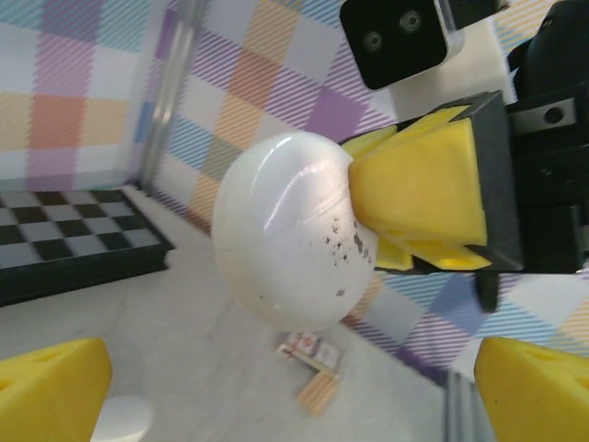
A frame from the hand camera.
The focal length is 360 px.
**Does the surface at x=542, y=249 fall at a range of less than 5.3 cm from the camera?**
no

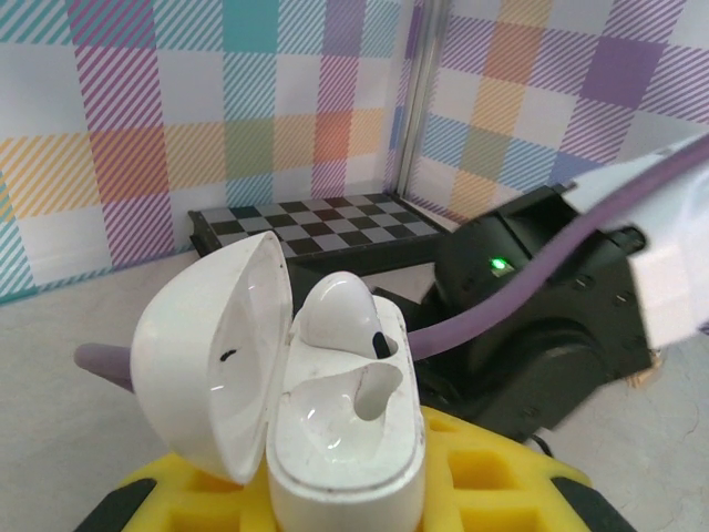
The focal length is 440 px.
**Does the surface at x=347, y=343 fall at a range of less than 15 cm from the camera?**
yes

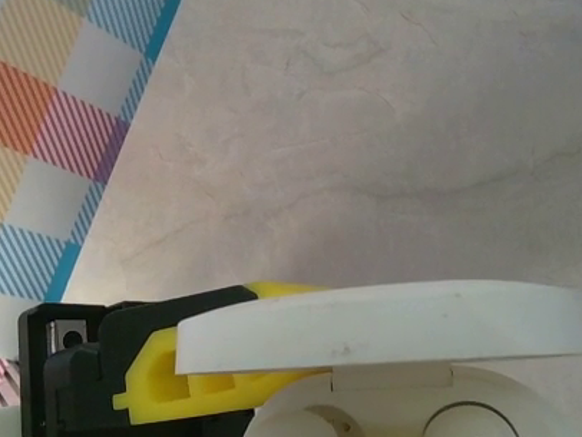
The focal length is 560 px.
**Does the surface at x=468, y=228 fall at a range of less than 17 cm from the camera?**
no

